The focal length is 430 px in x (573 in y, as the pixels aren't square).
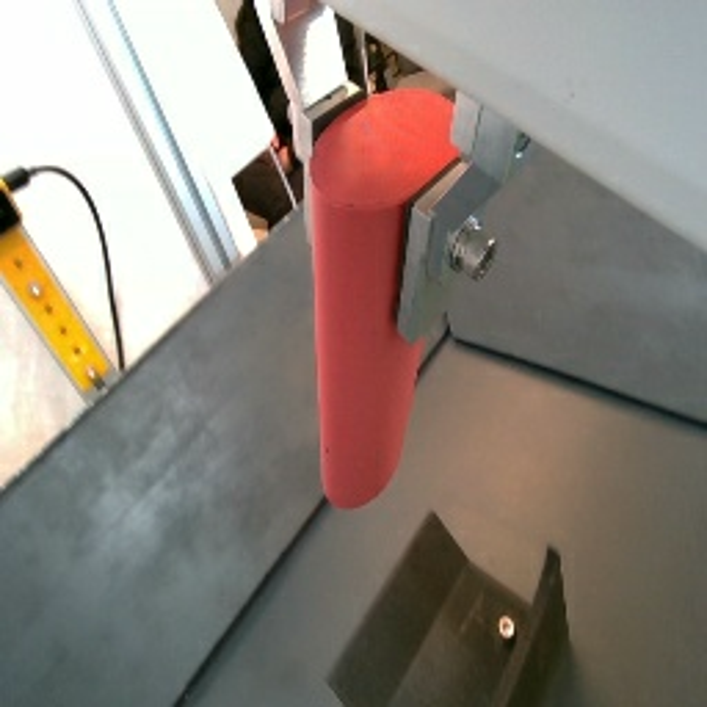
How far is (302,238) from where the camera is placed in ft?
1.695

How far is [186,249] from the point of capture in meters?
0.536

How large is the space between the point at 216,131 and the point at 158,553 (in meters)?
0.354

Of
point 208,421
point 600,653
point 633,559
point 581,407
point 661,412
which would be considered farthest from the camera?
point 208,421

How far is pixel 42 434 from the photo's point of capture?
459mm

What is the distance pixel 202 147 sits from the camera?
0.503m

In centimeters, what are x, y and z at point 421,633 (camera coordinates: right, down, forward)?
(5.5, 15.1, 31.3)

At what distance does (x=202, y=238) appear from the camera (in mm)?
530

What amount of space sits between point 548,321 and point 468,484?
15.0cm

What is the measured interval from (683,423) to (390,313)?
326mm

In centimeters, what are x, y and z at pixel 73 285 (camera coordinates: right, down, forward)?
(-30.3, -5.9, 47.7)

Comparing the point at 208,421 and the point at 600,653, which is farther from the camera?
the point at 208,421

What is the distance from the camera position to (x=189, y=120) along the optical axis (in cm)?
48.9

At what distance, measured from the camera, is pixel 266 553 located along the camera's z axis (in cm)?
40.4

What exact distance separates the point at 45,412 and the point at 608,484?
1.783ft

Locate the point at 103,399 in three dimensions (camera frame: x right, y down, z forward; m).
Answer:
(-0.237, 0.031, 0.420)

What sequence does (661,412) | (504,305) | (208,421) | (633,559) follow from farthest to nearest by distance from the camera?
(504,305), (208,421), (661,412), (633,559)

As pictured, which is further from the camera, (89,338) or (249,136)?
(249,136)

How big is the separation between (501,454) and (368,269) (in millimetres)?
304

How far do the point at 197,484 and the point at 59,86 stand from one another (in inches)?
13.09

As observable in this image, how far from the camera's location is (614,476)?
339 millimetres

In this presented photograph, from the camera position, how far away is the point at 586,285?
0.402 metres

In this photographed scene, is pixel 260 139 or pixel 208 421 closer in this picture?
pixel 208 421
